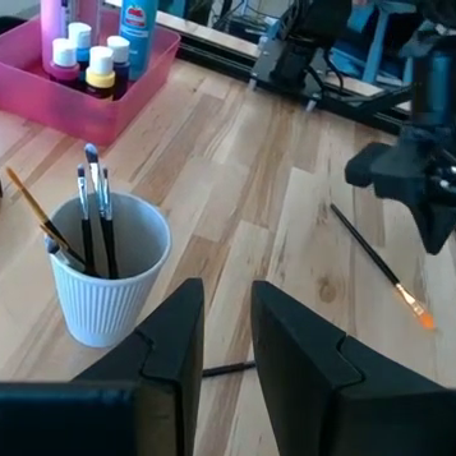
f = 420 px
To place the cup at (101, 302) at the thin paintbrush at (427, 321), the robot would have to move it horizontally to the right in the image.
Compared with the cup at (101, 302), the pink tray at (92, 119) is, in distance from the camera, farther.
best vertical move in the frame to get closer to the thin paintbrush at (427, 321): down
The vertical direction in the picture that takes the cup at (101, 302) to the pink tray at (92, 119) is up.
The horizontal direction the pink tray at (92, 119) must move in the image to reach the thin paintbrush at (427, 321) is right.
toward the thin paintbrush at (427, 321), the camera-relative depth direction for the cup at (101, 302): farther
